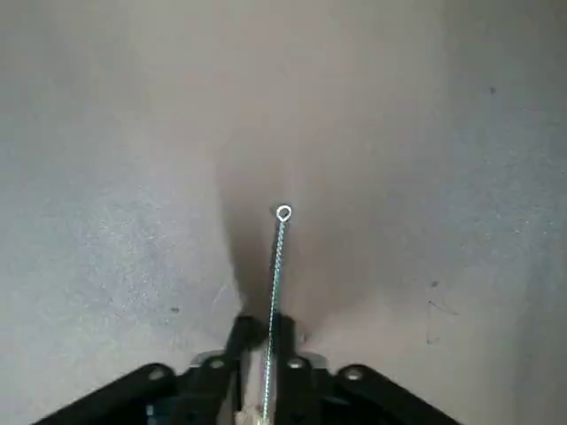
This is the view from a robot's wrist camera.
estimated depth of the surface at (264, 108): 13.1 centimetres.
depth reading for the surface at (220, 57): 12.7 centimetres.
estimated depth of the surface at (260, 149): 13.5 centimetres.
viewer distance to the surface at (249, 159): 13.6 centimetres.
